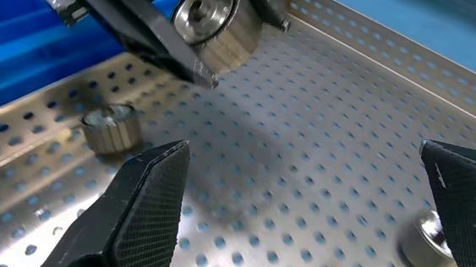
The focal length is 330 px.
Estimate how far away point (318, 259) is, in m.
0.208
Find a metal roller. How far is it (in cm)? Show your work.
Location: (215, 18)
Edge pixels: (192, 47), (248, 1)
Apparent size = sqrt((248 - 192)**2 + (47 - 1)**2) = 72 px
True size ~ 3.0 cm
Distance = focal length * true size / apparent size = 330 * 3.0 / 72 = 13.8 cm
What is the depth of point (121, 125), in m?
0.217
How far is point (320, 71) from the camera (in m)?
0.330
